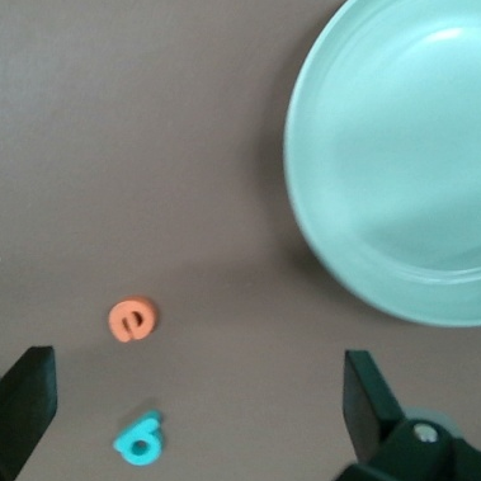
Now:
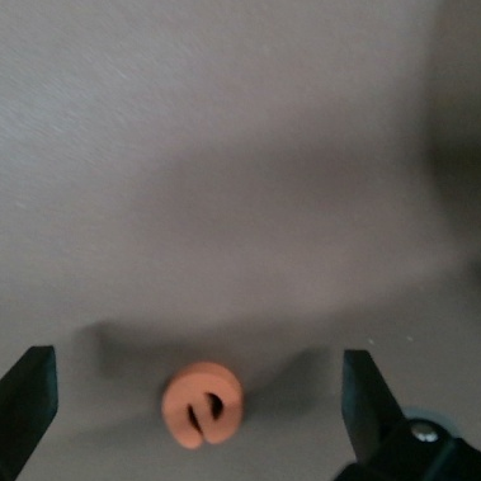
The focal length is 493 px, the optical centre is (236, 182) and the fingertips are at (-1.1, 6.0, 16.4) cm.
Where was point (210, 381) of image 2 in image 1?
[136, 305]
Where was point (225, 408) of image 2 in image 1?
[144, 319]
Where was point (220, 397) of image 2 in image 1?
[141, 314]
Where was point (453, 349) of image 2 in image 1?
[273, 291]
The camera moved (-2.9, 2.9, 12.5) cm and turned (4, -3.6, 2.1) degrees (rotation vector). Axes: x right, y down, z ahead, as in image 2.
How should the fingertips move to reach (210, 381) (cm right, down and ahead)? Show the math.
Match in image 1: (136, 305)
Lens distortion: small
Corrected for the turn = (136, 305) rotated by (-4, 3.6, -2.1) degrees = (171, 344)
Shift in x = 171 - 210 = -39 px
Pixels from centre = 171 - 236 = -65 px
Depth = (focal length * move right - pixels from centre * move ahead) / shift = (493 * (-2.9) - (-65) * 12.5) / (-39) = (-1429.7 - (-812.5)) / (-39) = -617.2 / (-39) = 15.8 cm
Right of the camera = (x - centre x) * depth / focal length = (210 - 236) * 15.8 / 493 = -0.8 cm
Down from the camera = (y - centre y) * depth / focal length = (381 - 182) * 15.8 / 493 = 6.4 cm
Offset = (right, down, depth) - fingertips = (-0.8, 6.4, 15.8) - (-1.1, 6.0, 16.4) = (0.3, 0.4, -0.6) cm
Between the fingers? yes
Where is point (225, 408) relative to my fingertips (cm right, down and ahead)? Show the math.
Match in image 1: (144, 319)
Lens distortion: small
Corrected for the turn = (144, 319) rotated by (-4, 3.6, -2.1) degrees = (180, 358)
Shift in y = 358 - 408 = -50 px
Pixels from centre = 358 - 182 = 176 px
Depth = (focal length * move down - pixels from centre * move ahead) / shift = (493 * 2.9 - 176 * 12.5) / (-50) = (1429.7 - 2200) / (-50) = -770.3 / (-50) = 15.4 cm
Right of the camera = (x - centre x) * depth / focal length = (225 - 236) * 15.4 / 493 = -0.3 cm
Down from the camera = (y - centre y) * depth / focal length = (408 - 182) * 15.4 / 493 = 7.1 cm
Offset = (right, down, depth) - fingertips = (-0.3, 7.1, 15.4) - (-1.1, 6.0, 16.4) = (0.8, 1.1, -1.0) cm
Between the fingers? maybe
